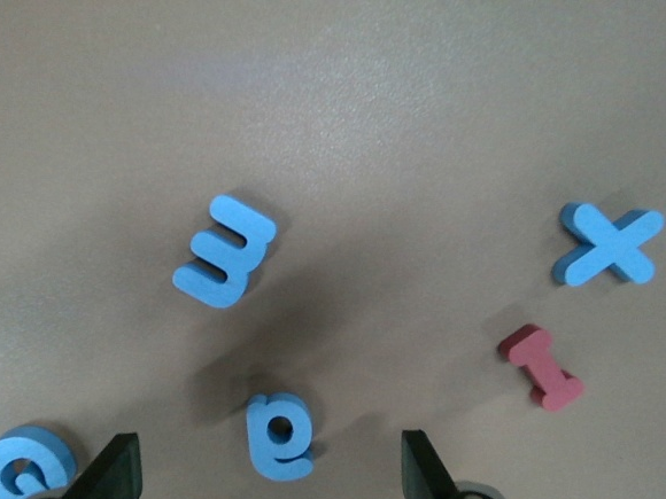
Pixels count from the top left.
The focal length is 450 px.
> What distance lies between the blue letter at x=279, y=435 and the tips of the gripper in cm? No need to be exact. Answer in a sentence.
The blue letter at x=279, y=435 is located 1 cm from the end effector's fingertips.
